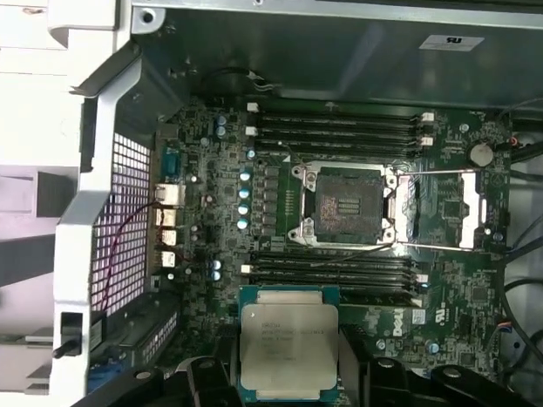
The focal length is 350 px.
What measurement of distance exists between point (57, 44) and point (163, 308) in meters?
0.26

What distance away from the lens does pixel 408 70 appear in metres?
0.24

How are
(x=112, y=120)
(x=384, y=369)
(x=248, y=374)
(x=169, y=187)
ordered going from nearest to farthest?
(x=384, y=369) → (x=248, y=374) → (x=112, y=120) → (x=169, y=187)

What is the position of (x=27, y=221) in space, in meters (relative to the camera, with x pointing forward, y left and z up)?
(0.310, 0.223, -0.017)

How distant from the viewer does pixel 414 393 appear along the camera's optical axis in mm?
99

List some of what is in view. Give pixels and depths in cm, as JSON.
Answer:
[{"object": "cpu", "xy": [288, 346], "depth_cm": 14.7}, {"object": "open black-framed socket", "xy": [345, 204], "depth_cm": 30.5}]

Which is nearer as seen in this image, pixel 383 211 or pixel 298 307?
pixel 298 307

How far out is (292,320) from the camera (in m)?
0.15

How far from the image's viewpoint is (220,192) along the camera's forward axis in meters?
0.31

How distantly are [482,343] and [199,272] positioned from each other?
0.26 meters

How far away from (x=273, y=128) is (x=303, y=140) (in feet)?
0.10

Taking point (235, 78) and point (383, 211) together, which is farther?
point (383, 211)

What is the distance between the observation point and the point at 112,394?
0.09m

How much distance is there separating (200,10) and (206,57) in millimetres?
77

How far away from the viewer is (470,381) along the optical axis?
9.7cm

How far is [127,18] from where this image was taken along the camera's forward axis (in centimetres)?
15.6

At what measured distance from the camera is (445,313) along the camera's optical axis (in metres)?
0.31

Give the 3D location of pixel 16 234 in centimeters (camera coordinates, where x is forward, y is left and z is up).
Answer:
(31.0, 23.3, -2.9)
